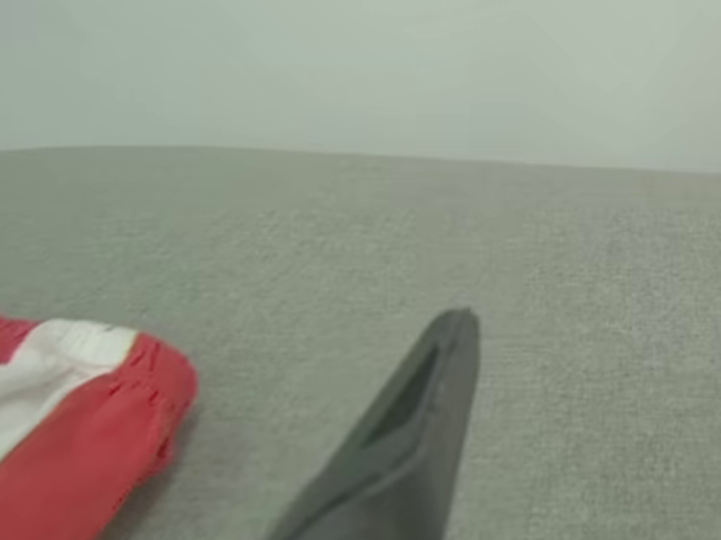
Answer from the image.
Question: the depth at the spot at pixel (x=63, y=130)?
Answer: I'd estimate 0.667 m.

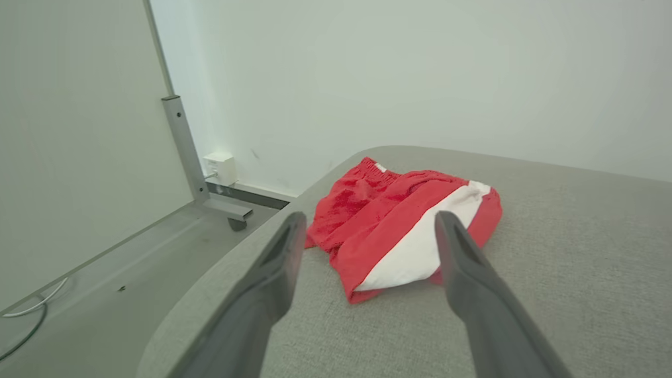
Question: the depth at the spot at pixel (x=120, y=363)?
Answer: I'd estimate 0.585 m.

